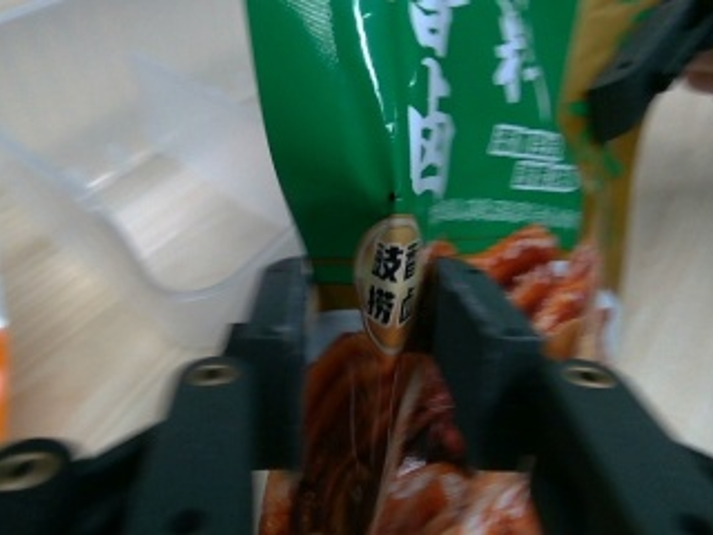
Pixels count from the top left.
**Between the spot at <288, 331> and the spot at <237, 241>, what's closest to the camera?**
The spot at <288, 331>

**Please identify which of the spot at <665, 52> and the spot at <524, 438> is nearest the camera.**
The spot at <524, 438>

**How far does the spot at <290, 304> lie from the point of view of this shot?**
8.5 centimetres

